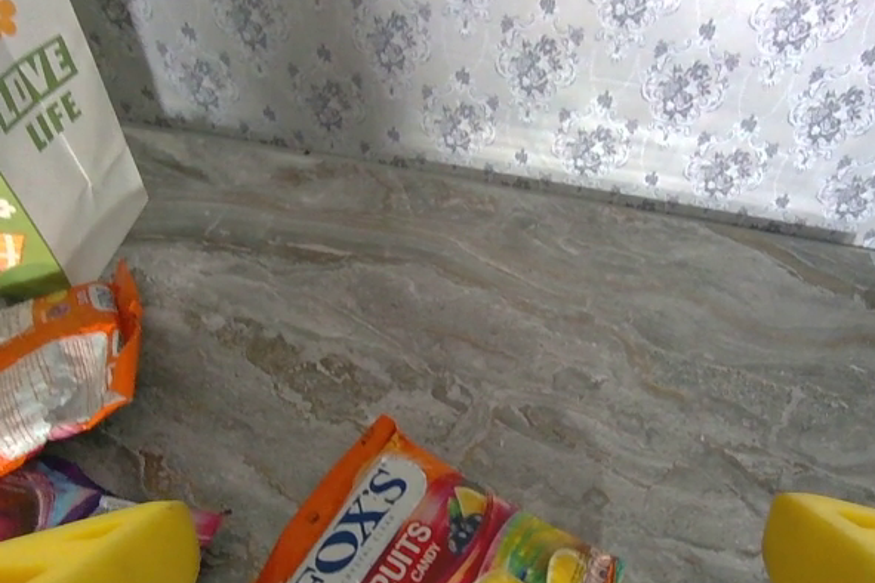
Q: If a divider were set up midway between the orange packet seen at 59,381 and the orange-yellow packet seen at 430,573, which compartment would the orange-yellow packet seen at 430,573 end up in, from the camera's view: right or left?
A: Right
Q: Drawing a vertical line through the orange packet seen at 59,381, how many of the orange-yellow packet seen at 430,573 and the orange packet seen at 59,381 lie strictly to its right in the picture: one or none?
A: One
